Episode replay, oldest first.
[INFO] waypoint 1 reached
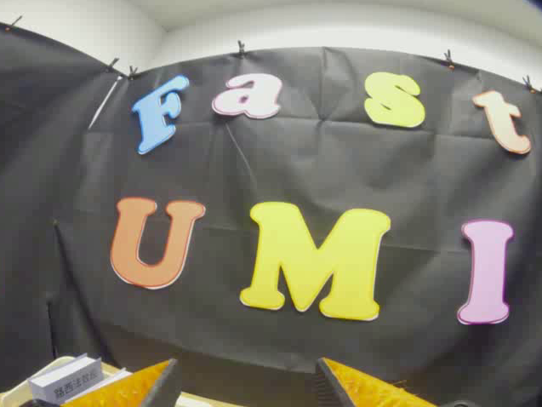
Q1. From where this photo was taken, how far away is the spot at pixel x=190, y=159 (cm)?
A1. 89.7 centimeters or so.

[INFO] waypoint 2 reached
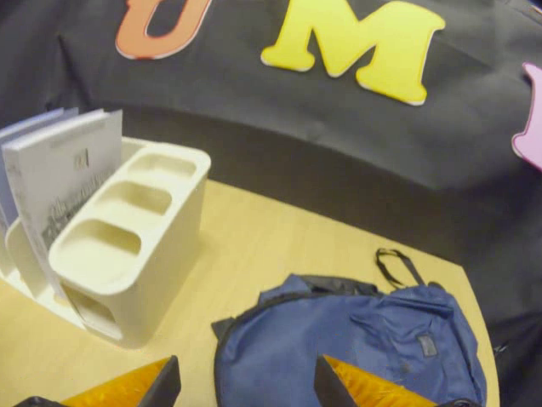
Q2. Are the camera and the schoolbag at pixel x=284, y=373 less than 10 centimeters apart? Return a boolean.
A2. false

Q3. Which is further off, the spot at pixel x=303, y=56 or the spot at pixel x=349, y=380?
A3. The spot at pixel x=303, y=56 is further.

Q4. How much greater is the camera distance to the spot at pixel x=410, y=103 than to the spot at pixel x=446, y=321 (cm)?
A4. Around 14.1 centimeters, I think.

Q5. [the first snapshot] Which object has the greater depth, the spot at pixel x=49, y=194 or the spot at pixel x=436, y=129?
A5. Probably the spot at pixel x=49, y=194.

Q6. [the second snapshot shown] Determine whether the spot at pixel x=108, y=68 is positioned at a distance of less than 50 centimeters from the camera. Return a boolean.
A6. false

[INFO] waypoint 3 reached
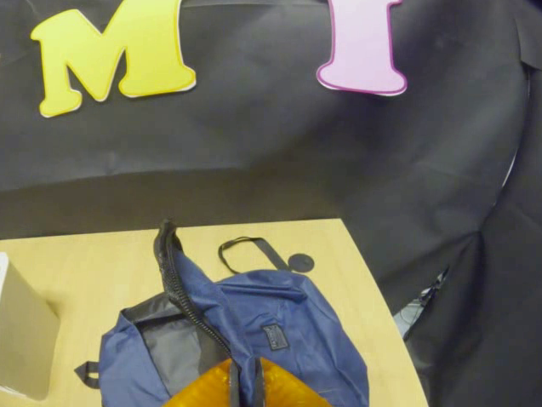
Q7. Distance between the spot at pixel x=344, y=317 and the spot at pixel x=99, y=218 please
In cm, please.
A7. Somewhere around 62.8 centimeters.

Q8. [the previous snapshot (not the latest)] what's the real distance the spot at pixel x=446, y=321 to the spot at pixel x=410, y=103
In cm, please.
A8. Somewhere around 49.7 centimeters.

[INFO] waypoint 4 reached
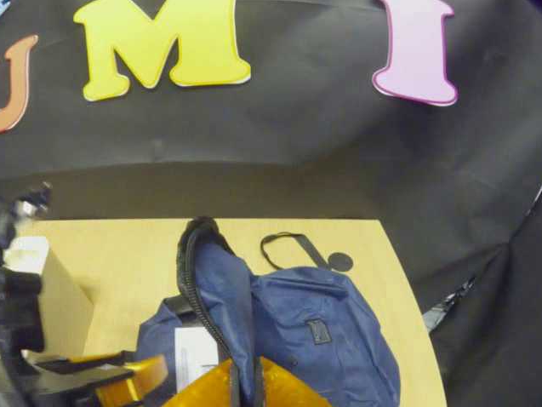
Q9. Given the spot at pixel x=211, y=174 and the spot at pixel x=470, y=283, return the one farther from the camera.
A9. I'd go with the spot at pixel x=470, y=283.

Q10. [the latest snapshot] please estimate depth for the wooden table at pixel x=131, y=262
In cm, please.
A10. 56.4 centimeters.

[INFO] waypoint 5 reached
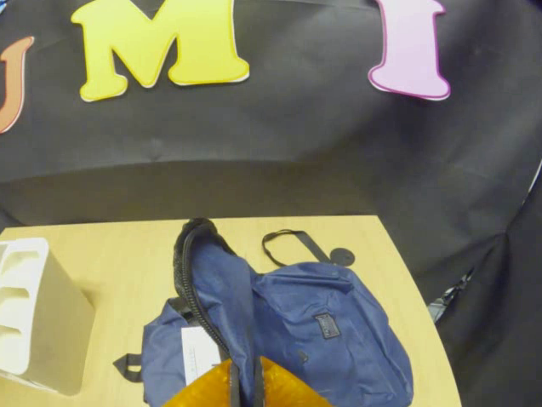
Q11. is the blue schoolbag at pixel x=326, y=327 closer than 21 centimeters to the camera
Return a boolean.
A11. false

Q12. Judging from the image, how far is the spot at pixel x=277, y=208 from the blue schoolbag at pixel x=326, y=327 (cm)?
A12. Roughly 37.1 centimeters in a straight line.

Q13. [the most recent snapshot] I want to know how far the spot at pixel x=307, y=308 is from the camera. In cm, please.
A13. 42.6 centimeters or so.

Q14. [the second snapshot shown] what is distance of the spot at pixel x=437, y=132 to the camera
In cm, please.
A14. Its depth is about 52.7 centimeters.

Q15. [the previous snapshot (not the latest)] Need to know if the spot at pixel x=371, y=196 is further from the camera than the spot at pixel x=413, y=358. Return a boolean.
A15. true

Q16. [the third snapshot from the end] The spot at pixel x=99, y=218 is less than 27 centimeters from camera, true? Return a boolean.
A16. false

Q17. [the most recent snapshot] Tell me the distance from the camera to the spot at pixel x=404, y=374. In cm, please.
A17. Approximately 30.0 centimeters.

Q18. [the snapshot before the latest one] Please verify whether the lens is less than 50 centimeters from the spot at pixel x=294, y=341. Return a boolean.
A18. true

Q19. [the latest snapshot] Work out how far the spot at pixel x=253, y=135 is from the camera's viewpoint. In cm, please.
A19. 55.6 centimeters or so.

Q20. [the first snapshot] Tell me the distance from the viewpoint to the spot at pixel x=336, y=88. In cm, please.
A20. The camera is 87.4 centimeters from the spot at pixel x=336, y=88.

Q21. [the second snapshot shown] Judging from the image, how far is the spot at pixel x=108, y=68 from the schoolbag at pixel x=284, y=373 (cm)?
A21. Estimated: 96.3 centimeters.

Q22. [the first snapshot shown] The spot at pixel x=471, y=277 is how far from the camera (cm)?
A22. Estimated at 55.6 centimeters.

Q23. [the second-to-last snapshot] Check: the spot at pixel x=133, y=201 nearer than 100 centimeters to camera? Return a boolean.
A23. true

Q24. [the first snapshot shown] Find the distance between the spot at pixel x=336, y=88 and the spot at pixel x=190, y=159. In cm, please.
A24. Best guess: 56.3 centimeters.

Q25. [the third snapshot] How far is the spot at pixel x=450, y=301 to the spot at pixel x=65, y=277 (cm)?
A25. Estimated: 118.7 centimeters.

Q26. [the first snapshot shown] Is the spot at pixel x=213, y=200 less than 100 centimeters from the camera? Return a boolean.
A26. true

